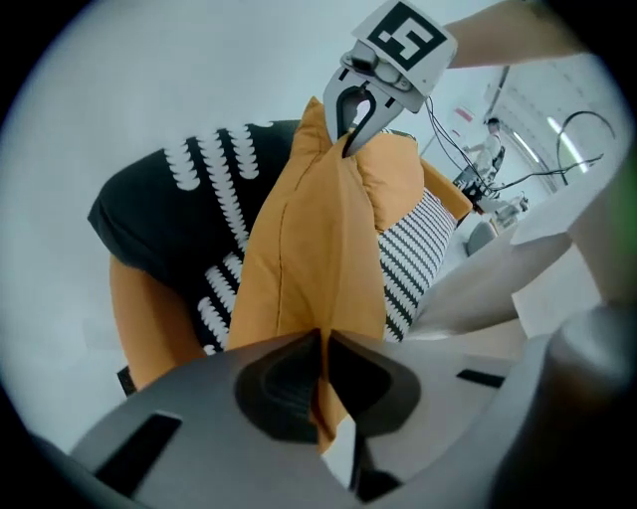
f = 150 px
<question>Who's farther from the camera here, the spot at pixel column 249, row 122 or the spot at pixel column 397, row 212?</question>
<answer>the spot at pixel column 397, row 212</answer>
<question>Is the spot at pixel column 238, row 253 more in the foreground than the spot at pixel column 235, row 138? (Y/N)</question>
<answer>N</answer>
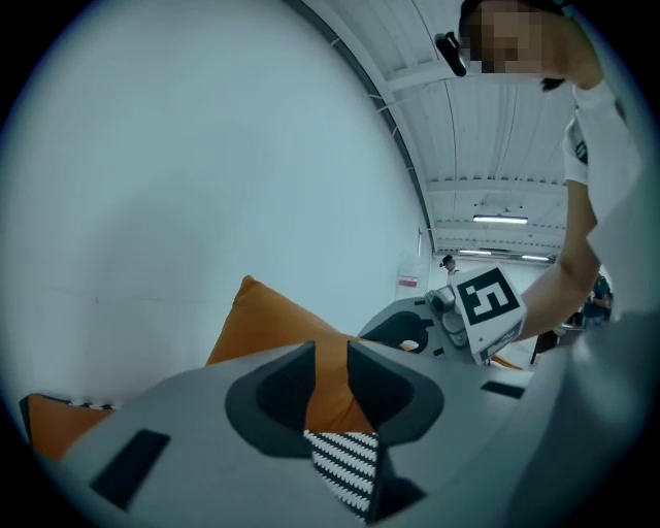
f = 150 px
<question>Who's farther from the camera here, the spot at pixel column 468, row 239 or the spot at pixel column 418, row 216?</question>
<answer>the spot at pixel column 468, row 239</answer>
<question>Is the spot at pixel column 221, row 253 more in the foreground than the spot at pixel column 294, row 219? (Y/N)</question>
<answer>Y</answer>
